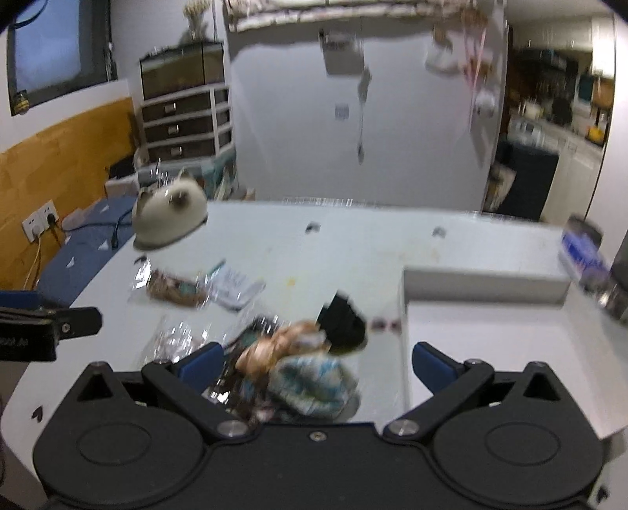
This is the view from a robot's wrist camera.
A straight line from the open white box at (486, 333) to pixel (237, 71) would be 1258 mm long.
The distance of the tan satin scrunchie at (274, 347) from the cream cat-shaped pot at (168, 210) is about 386 mm.
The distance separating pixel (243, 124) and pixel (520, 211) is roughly 1402 mm.
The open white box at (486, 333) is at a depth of 354 mm.
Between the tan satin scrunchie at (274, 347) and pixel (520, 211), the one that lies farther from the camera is pixel (520, 211).
